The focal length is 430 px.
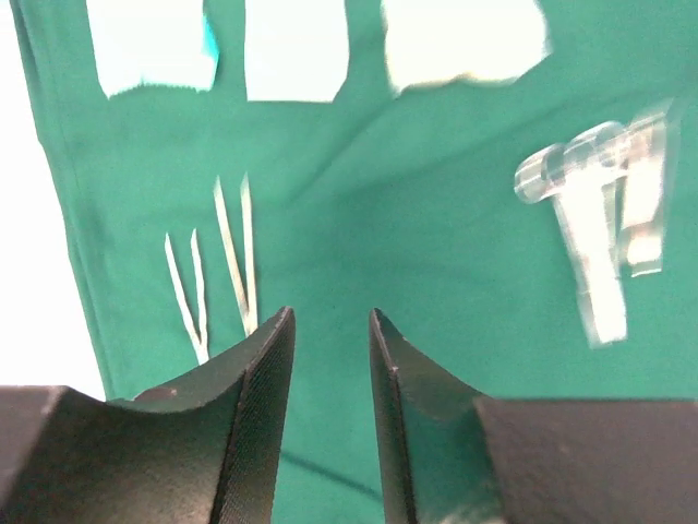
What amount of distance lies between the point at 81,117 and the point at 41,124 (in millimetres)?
22

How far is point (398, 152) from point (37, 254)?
0.23m

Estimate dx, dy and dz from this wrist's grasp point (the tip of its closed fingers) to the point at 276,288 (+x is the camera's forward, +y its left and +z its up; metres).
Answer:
(0.129, 0.040, 0.002)

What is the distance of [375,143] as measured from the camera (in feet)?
0.90

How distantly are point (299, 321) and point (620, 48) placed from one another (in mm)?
286

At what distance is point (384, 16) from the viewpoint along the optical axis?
0.25 meters

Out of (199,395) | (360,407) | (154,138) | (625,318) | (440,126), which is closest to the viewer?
(199,395)

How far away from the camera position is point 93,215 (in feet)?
0.83

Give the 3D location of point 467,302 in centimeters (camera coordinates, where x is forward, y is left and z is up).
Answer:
(30.2, -8.5, -2.7)

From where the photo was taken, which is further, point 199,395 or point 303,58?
point 303,58

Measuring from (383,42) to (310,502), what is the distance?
319mm

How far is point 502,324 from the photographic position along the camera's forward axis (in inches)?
12.19

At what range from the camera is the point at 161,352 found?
0.897ft

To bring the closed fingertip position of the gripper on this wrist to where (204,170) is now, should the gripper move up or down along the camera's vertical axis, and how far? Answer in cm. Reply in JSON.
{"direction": "up", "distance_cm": 7.5}

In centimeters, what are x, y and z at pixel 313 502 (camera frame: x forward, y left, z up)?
(31.0, 2.5, -17.4)

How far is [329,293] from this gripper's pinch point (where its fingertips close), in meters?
0.14

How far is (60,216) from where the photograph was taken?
0.822 feet

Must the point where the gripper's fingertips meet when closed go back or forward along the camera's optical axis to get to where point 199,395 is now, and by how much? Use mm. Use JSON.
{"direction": "back", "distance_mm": 76}

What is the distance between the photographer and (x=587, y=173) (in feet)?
0.98

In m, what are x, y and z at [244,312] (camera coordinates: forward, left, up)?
(0.275, 0.066, -0.031)

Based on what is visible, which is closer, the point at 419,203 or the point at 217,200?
the point at 217,200

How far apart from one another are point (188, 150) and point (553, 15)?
9.84 inches

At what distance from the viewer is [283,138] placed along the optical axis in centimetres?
26.3

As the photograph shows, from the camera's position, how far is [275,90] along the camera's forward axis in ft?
0.84

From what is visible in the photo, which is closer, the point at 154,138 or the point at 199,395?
the point at 199,395

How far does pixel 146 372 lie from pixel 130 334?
0.090 feet

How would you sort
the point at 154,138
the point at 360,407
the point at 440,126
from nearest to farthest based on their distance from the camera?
the point at 154,138 → the point at 440,126 → the point at 360,407
